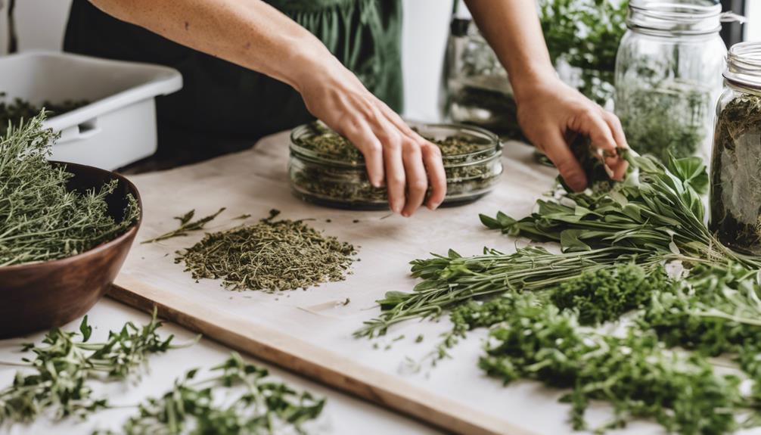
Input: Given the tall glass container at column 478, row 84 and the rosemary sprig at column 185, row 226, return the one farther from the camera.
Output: tall glass container
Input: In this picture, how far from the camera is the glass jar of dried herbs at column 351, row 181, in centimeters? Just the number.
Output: 103
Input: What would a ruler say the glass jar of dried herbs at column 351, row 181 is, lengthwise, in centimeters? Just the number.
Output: 18
